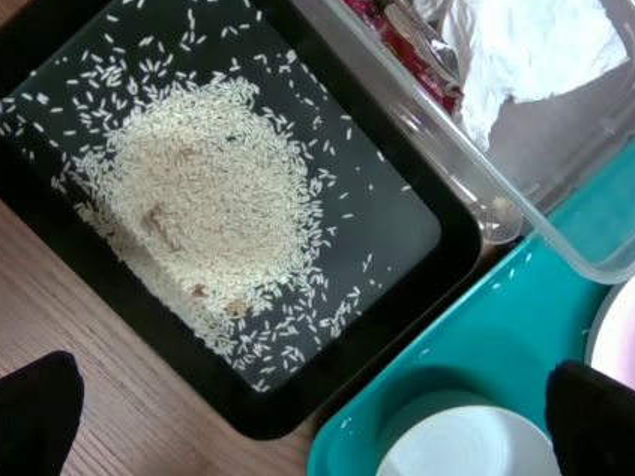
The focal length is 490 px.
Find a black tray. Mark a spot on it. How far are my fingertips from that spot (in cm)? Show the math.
Where the fingertips would meet: pixel (312, 380), depth: about 9.5 cm
Black tray: pixel (20, 50), depth: about 27.5 cm
Forward = object depth - fingertip depth = 27.5 - 9.5 = 18.0 cm
Right of the fingertips: about -16.8 cm
Down from the fingertips: about -12.3 cm
Straight-line distance = sqrt(forward^2 + right^2 + down^2) = sqrt(18.0^2 + (-16.8)^2 + (-12.3)^2) = 27.5 cm
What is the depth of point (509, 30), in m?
0.28
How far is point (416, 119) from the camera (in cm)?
30.7
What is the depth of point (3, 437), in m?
0.07
